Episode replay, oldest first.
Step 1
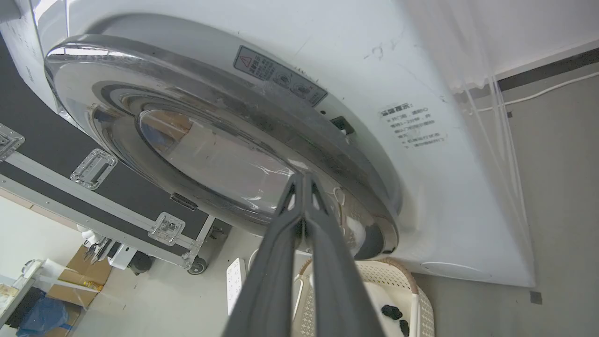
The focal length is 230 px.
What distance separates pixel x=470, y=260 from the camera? 0.319 meters
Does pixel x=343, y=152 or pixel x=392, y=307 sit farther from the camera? Pixel x=392, y=307
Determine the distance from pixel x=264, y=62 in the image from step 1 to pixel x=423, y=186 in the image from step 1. 0.182 meters
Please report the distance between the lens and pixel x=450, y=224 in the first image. 0.254 meters
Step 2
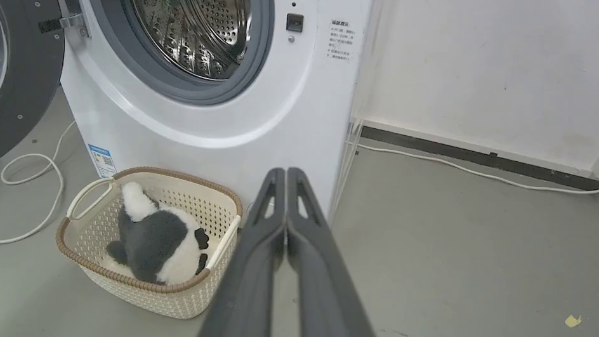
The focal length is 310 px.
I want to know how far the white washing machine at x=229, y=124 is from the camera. 0.545 meters
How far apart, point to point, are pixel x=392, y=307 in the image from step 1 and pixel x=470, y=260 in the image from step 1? 0.207 meters
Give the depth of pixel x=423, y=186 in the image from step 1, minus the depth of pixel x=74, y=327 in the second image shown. -0.313 meters
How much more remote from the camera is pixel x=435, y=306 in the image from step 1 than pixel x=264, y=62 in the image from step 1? 0.287 meters
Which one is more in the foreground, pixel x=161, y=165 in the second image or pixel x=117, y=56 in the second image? Pixel x=117, y=56 in the second image
